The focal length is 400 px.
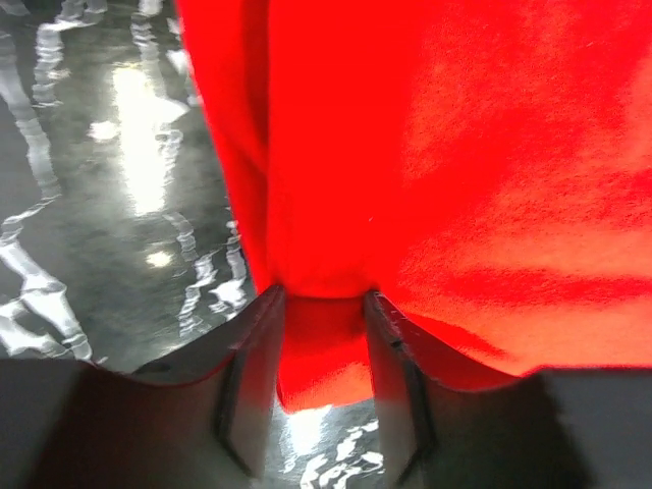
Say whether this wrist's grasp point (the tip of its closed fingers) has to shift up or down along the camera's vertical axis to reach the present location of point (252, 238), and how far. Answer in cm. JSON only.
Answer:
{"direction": "up", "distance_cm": 2.3}

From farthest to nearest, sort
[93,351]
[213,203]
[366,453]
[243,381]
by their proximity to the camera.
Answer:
[366,453] > [93,351] > [213,203] > [243,381]

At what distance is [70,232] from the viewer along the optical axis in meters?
0.135

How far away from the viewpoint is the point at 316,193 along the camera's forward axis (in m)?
0.123

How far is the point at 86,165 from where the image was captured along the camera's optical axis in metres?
0.126

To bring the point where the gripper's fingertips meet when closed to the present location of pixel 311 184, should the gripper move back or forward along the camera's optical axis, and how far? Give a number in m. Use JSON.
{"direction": "back", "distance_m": 0.027}

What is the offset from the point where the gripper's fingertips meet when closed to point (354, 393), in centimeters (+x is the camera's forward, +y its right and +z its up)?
(1.1, 1.3, -4.0)

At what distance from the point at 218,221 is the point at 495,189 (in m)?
0.095

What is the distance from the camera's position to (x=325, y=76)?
10.9 cm

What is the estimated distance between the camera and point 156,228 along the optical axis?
0.140m

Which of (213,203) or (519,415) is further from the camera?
(213,203)

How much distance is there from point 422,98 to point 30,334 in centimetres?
16.5

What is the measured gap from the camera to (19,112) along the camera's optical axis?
11.6 centimetres

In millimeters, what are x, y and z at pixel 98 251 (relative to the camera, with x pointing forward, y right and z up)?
(140, -81, -1)

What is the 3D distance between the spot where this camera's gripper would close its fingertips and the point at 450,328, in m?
0.050

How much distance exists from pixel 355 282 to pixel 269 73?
2.85 inches

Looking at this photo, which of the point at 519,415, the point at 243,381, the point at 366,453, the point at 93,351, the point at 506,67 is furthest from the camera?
the point at 366,453

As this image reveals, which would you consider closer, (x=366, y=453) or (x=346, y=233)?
(x=346, y=233)

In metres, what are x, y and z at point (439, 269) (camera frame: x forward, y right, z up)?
(0.139, 0.039, -0.007)

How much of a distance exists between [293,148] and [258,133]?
0.012m

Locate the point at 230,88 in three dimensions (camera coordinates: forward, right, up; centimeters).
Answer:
(11.3, -2.8, 4.6)

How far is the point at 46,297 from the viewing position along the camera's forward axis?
0.145 metres

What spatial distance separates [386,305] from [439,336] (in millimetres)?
40

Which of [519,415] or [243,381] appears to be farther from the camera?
[243,381]

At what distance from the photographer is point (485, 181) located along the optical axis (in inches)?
5.02

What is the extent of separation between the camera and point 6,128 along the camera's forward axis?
0.117m
